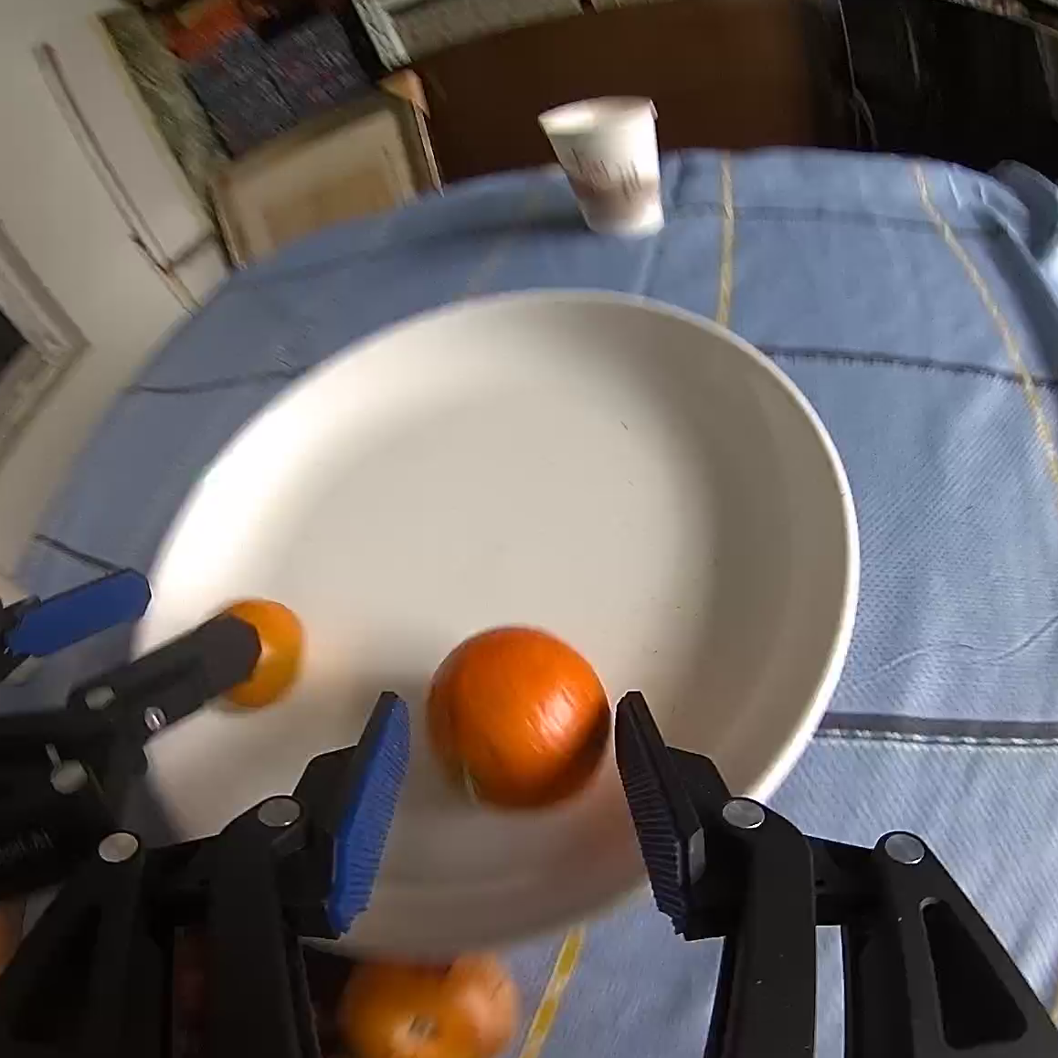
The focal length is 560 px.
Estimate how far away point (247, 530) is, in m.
0.237
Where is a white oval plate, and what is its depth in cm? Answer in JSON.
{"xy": [594, 467], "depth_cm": 21.1}
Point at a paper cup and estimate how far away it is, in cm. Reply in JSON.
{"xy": [604, 141], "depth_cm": 26.3}
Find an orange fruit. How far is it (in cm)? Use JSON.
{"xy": [421, 1023], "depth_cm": 9.7}
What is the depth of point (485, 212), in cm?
40.4
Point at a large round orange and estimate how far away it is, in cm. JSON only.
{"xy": [518, 706], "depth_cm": 11.6}
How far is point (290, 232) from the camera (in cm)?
116.1
